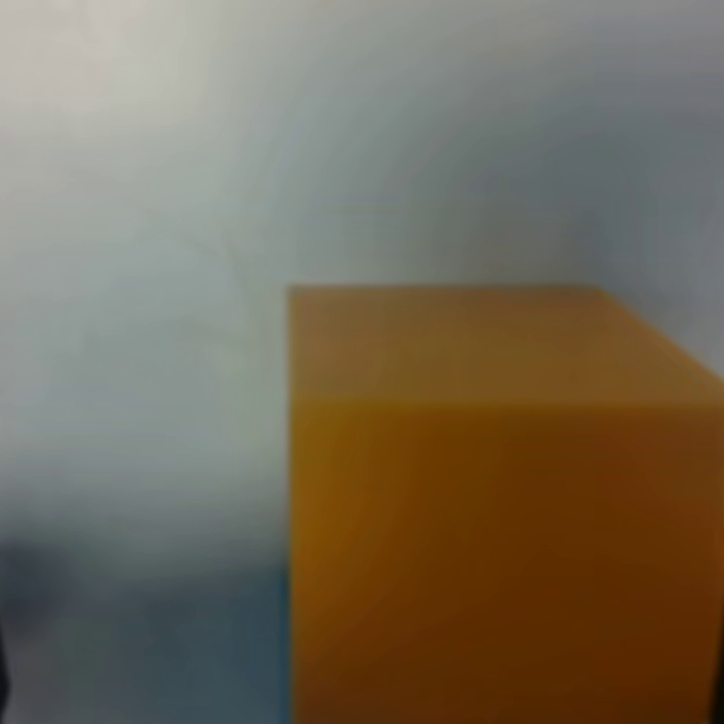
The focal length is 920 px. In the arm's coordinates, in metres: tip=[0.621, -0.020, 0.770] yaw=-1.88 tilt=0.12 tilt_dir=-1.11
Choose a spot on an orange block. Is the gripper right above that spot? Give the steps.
Orange block: pixel (503, 498)
Where the gripper would land: (326, 591)
Offset right in the picture ≈ 0.012 m
Offset up in the picture ≈ 0.027 m
Picture right, in the arm's axes = (cos(yaw), sin(yaw)) = (cos(-1.88), sin(-1.88)) = (-0.304, -0.953)
Picture up, in the arm's axes = (-sin(yaw), cos(yaw)) = (0.953, -0.304)
Move = offset right × picture right + offset up × picture up = 0.012 × (-0.304, -0.953) + 0.027 × (0.953, -0.304) = (0.022, -0.020) m
Target = tip + move = (0.621, -0.020) + (0.022, -0.020) = (0.643, -0.040) m
Distance to move = √(0.022² + (-0.020)²) = 0.030 m
Lined up (within 0.02 m)? 0.030 ≥ 0.02, so no
